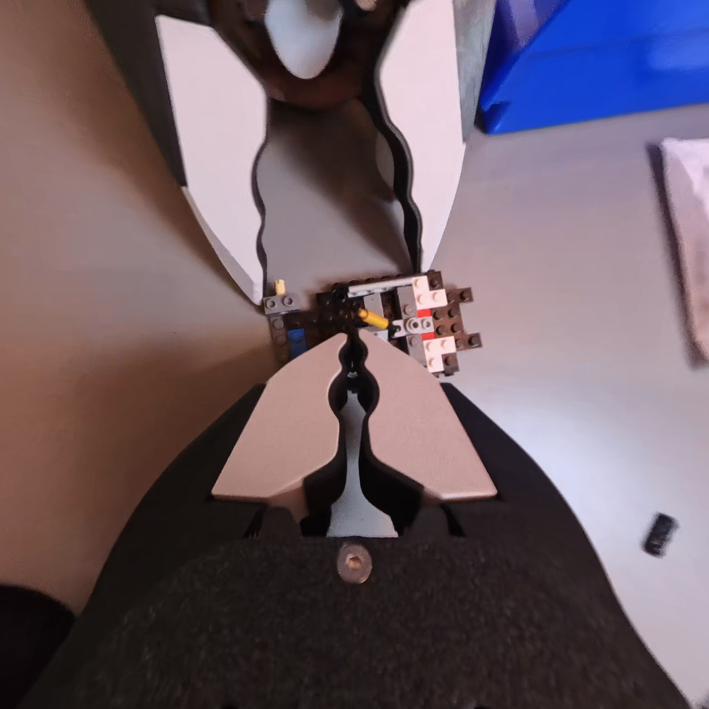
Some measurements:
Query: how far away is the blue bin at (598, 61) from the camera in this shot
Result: 12.8 cm
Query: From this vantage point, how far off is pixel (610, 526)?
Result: 16.3 cm
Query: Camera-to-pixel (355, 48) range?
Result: 11.2 cm
